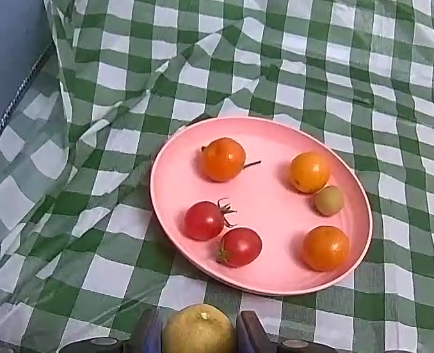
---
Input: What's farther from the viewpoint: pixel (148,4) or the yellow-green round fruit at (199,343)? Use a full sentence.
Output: In terms of distance to the camera, between pixel (148,4) and the yellow-green round fruit at (199,343) the larger belongs to pixel (148,4).
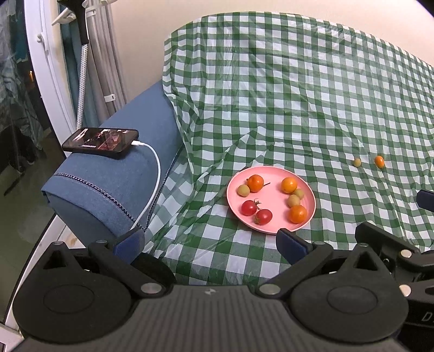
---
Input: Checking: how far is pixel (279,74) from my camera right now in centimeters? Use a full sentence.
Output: Pixel (279,74) lies at roughly 62.6 cm from the camera.
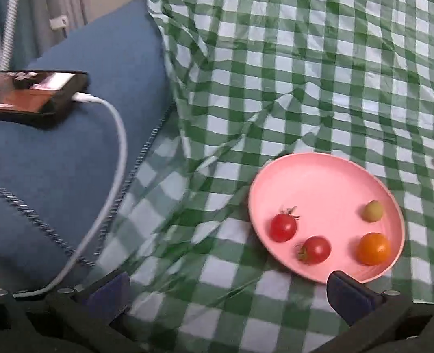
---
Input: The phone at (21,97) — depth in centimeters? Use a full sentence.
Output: The camera depth at the phone at (21,97) is 24.1 cm.
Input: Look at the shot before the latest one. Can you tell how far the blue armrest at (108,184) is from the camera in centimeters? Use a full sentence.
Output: The z-distance from the camera to the blue armrest at (108,184) is 29.1 cm.
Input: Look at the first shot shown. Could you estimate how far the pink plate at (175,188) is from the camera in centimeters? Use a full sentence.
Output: The pink plate at (175,188) lies at roughly 41.8 cm from the camera.
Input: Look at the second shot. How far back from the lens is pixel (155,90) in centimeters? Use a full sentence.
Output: Judging by eye, pixel (155,90) is 57.1 cm from the camera.
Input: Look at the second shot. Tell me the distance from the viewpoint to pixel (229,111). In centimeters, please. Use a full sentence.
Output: Pixel (229,111) has a depth from the camera of 66.4 cm.
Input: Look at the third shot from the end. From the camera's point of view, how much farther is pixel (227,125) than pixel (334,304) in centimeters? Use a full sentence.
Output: The range offset of pixel (227,125) beyond pixel (334,304) is 9.5 cm.
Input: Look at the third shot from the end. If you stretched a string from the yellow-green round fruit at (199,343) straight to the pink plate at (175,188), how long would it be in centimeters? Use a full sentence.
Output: The distance from the yellow-green round fruit at (199,343) to the pink plate at (175,188) is 30.0 cm.
